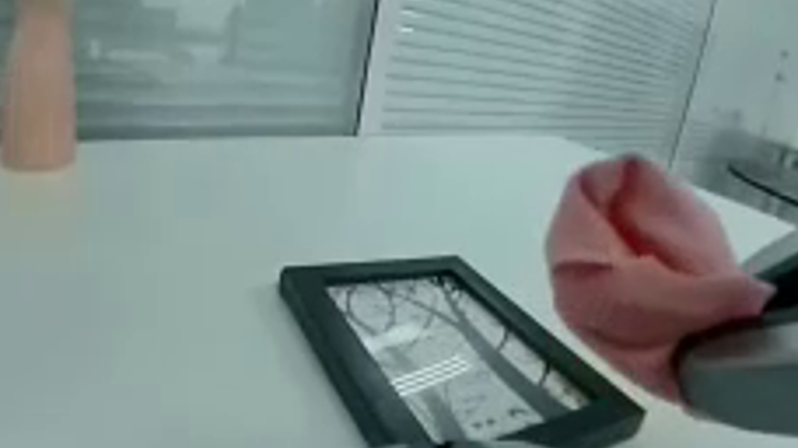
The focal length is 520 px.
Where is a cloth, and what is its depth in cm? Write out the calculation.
Pixel: (631, 264)
Opposite edges: (561, 199), (711, 331)
Span in pixels = √((711 − 561)² + (331 − 199)²) = 200 px
Physical span ≈ 5.4 cm
Distance from the camera = focal length × physical span ÷ span in pixels = 520 × 5.4 ÷ 200 = 14.0 cm
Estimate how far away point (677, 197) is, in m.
0.138
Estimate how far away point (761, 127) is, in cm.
200.7
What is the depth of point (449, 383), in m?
0.211
